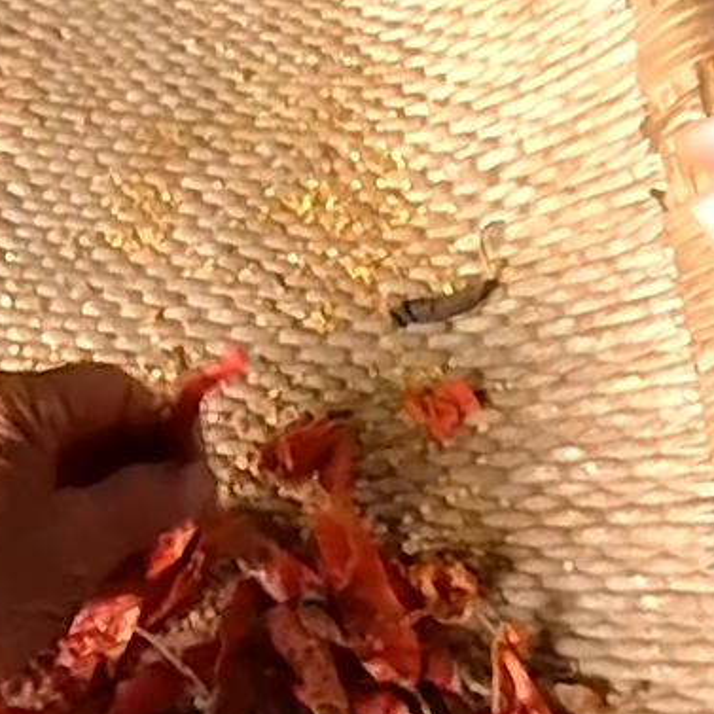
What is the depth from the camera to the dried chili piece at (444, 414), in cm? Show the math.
Opposite edges: (419, 426), (469, 380)
Physical span across the view ≈ 2.6 cm
Span in the image = √((469 - 419)² + (426 - 380)²) = 68 px
Focal length ≈ 1100 px
Depth = focal length · physical span / span in the image = 1100 · 2.6 / 68 = 42.1 cm
